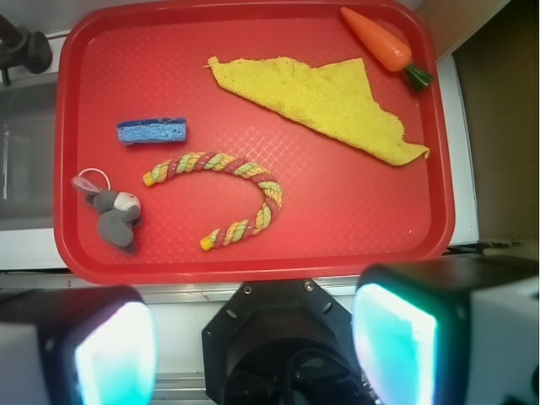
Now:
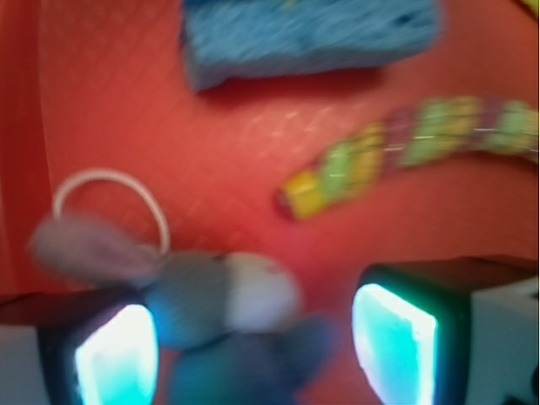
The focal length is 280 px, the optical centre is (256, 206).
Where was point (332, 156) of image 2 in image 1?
[156, 167]
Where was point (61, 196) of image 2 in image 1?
[78, 174]
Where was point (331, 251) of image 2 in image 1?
[161, 199]
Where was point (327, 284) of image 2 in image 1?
[159, 210]
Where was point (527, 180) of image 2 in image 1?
[239, 182]
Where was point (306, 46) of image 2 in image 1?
[146, 138]
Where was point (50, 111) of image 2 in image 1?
[79, 147]
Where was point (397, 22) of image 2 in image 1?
[172, 131]
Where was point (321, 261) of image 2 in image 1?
[158, 202]
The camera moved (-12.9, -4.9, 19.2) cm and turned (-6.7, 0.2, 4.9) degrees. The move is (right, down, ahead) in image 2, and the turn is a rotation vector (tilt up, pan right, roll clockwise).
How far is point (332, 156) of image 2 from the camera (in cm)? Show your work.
Same point in image 1: (156, 167)
Lens distortion: small
With the camera's turn undone = (156, 167) rotated by (6.7, -0.2, -4.9) degrees = (148, 142)
Parallax in x = 148 − 332 = -184 px
Pixels from centre = 148 − 256 = -108 px
Depth = (focal length × move right − pixels from centre × move ahead) / parallax = (280 × (-12.9) − (-108) × 19.2) / (-184) = (-3612 − (-2073.6)) / (-184) = -1538.4 / (-184) = 8.4 cm
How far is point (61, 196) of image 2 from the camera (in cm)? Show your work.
Same point in image 1: (78, 174)
Lens distortion: too large to triangulate
Depth by eye ≈ 9.3 cm
